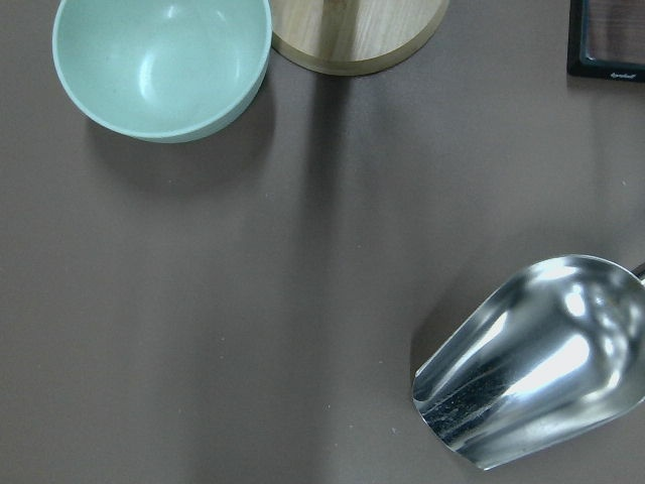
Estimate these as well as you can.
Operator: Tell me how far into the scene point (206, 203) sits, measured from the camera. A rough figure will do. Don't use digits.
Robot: thirty-three centimetres
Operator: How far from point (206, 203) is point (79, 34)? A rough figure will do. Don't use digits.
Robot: thirteen centimetres
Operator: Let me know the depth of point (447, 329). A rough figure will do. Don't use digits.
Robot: thirty-one centimetres
